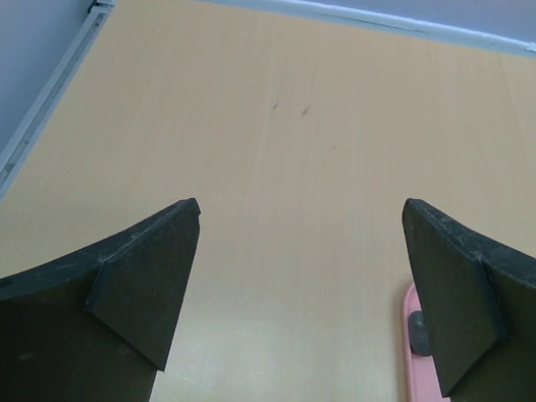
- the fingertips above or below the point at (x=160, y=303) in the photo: Above.
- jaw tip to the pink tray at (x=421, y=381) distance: 0.23 m.
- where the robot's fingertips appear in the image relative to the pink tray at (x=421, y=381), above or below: Above.
